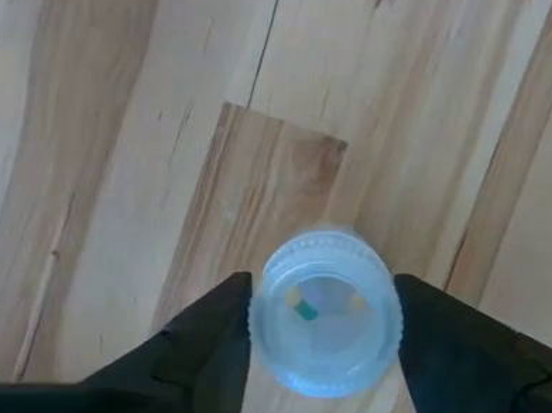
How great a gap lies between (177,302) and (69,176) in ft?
0.196

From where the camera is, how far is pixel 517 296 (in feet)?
0.478

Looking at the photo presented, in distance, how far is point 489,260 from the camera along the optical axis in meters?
0.147

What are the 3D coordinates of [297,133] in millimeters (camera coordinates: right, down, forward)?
(7, -25, 154)

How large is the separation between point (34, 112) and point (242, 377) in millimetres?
131

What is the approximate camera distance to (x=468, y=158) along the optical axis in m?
0.146

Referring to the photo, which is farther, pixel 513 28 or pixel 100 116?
pixel 100 116

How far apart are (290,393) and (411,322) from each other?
0.270 feet

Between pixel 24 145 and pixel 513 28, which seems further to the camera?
pixel 24 145

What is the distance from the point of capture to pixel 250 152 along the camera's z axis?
15.7 cm

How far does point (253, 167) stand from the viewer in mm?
157

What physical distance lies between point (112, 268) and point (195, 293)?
3.2 cm

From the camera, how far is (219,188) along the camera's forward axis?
159 mm

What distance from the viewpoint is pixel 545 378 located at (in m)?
0.059

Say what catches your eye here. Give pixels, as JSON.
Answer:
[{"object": "clear bottle", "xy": [325, 310]}]

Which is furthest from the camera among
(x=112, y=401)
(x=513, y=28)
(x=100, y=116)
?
(x=100, y=116)

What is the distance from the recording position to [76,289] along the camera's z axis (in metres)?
0.168

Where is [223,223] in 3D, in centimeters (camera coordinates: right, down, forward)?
(-1.8, 0.6, 15.9)
